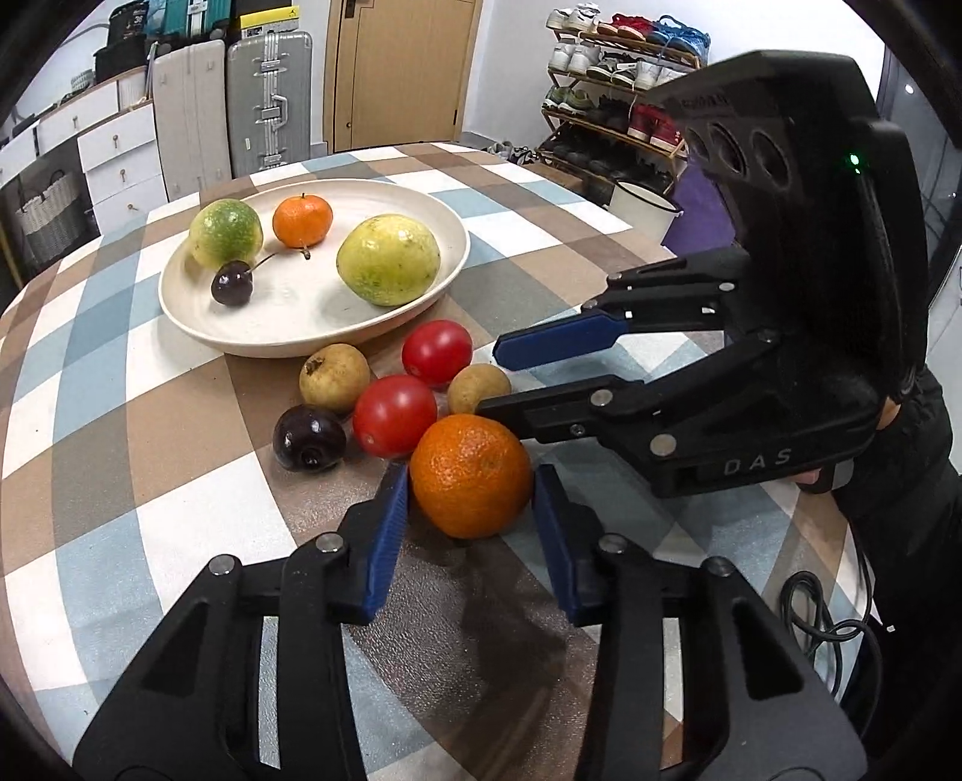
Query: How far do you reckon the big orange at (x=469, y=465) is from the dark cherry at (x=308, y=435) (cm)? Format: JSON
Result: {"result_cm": 6.1}
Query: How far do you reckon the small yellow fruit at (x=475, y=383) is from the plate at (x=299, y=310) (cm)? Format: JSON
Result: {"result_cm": 11.6}
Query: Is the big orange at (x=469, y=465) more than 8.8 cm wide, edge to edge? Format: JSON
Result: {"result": false}
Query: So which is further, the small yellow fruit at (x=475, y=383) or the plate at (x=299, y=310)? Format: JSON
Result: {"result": "plate"}
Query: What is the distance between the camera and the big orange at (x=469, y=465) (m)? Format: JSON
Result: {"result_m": 0.099}
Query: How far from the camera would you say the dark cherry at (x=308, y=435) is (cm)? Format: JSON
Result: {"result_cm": 12.1}
